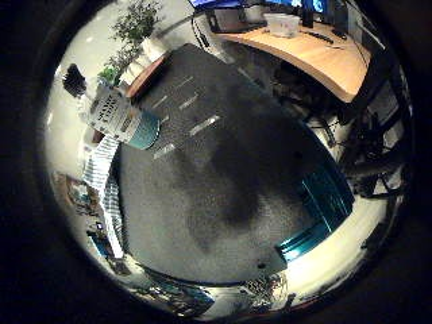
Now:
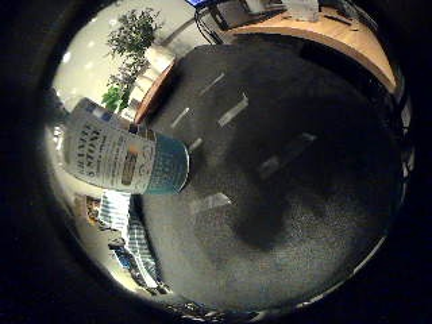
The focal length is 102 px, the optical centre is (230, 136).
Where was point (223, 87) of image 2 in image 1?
[189, 86]
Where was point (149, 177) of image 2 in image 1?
[134, 131]
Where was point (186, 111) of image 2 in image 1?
[165, 98]
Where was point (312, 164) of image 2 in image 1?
[215, 131]
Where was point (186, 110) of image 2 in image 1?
[165, 97]
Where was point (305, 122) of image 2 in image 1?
[219, 110]
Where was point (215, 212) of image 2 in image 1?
[166, 156]
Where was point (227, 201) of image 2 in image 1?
[173, 149]
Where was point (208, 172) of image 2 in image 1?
[168, 134]
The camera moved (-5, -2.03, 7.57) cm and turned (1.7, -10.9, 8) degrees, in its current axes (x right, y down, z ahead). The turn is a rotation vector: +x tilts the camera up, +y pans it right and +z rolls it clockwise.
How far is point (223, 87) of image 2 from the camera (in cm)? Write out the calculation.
In image 1: (189, 86)
Lens distortion: too large to triangulate
Estimated depth ~ 13.1 cm
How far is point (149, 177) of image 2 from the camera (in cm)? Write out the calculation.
In image 1: (134, 131)
Lens distortion: too large to triangulate
Estimated depth ~ 6.6 cm
